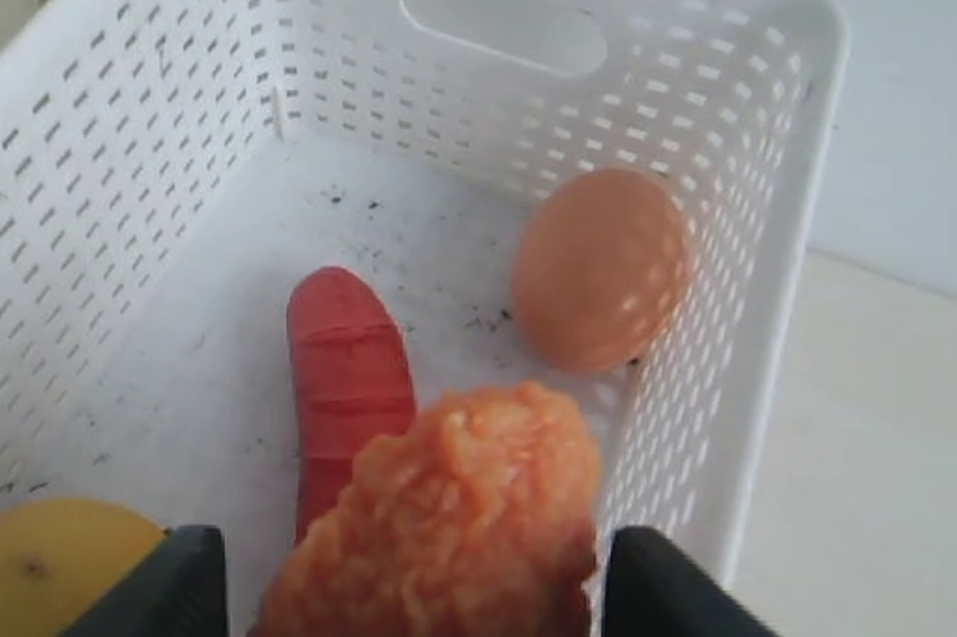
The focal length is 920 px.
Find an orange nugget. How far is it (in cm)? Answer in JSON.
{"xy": [433, 619], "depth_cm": 9.2}
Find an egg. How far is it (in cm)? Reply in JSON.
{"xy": [602, 268], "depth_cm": 21.3}
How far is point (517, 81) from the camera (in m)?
0.23
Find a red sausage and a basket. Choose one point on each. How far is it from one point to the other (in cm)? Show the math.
Red sausage: at (343, 383), depth ≈ 20.9 cm
Basket: at (98, 208), depth ≈ 20.7 cm
Difference in the image plane ≈ 6.7 cm
Depth difference = 20.9 − 20.7 = 0.2 cm
Distance = √(difference in the image plane² + depth difference²) = √(6.7² + 0.2²) = 6.7 cm
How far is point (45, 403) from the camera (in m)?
0.21
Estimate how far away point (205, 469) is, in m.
0.22
